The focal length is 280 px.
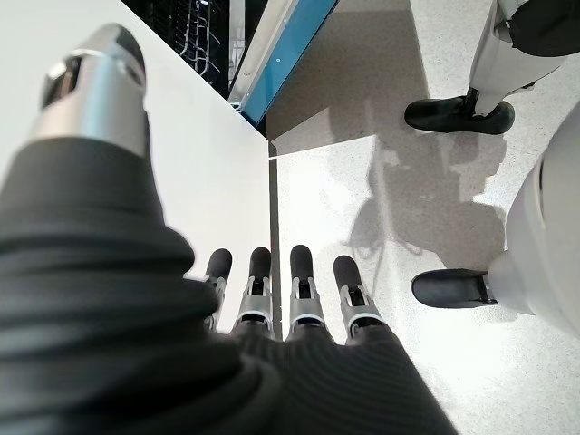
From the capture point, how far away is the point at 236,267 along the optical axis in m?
0.462

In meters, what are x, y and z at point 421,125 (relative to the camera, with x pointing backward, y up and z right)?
(-0.572, 0.154, 0.300)

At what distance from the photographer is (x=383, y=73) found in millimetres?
642

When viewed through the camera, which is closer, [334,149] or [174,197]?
[174,197]

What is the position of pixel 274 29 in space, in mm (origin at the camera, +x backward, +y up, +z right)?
(-388, 235, 4)

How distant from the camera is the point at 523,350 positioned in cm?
45.2

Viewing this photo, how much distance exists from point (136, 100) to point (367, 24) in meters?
0.777

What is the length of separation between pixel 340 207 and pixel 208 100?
1.119 feet

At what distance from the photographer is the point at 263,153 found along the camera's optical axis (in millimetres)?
602

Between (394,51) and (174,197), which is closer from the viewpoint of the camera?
(174,197)

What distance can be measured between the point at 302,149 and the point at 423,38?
1.135 ft

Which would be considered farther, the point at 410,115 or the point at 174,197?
the point at 410,115

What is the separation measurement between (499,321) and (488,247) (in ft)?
0.386

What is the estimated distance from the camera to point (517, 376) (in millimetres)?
444

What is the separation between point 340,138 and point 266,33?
313 millimetres

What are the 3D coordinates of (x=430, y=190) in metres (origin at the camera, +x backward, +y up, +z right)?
(-0.552, 0.023, 0.307)

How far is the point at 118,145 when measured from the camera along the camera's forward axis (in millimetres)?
64

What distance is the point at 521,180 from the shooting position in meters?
0.502

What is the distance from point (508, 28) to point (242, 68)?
342mm

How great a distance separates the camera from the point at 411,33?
63.8 centimetres

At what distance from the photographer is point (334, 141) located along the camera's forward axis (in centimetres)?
65.2
